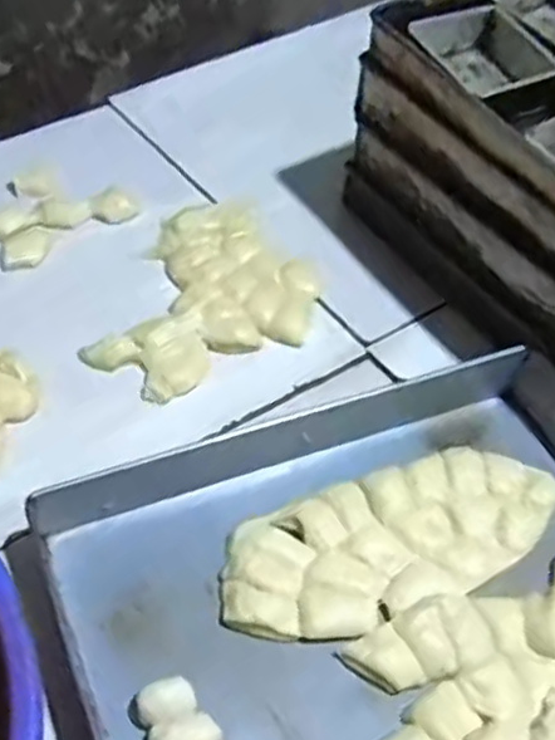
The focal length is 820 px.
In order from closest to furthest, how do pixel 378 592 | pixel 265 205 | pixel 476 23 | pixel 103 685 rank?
1. pixel 103 685
2. pixel 378 592
3. pixel 476 23
4. pixel 265 205

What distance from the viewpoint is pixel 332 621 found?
0.584 metres

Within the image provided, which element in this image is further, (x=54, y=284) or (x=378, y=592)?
(x=54, y=284)

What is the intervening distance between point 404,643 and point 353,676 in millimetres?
45

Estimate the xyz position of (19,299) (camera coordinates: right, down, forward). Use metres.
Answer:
(-0.269, -0.073, 0.844)

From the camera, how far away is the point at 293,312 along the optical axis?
804 mm

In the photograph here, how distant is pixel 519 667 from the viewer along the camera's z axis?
0.569 metres

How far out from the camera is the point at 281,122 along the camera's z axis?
3.062 feet

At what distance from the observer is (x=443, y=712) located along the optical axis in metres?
0.541

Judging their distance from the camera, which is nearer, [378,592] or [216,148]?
[378,592]

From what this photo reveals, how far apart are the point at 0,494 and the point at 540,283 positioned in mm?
485

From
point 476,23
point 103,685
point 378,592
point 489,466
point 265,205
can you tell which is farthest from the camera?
point 265,205

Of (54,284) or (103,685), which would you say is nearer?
(103,685)

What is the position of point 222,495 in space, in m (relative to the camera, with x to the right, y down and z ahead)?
(-0.044, 0.101, 0.652)

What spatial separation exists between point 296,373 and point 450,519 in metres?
0.201

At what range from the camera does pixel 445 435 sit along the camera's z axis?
0.710 metres

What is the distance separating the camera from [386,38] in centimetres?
78.2

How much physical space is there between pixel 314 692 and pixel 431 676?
0.082 meters

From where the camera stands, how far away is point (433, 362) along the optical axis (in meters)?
0.782

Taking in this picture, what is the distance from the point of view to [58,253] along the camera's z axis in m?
0.865

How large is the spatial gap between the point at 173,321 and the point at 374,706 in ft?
1.281

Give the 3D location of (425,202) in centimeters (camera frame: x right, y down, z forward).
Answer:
(13.9, -15.7, 80.9)

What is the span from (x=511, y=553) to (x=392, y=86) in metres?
0.439
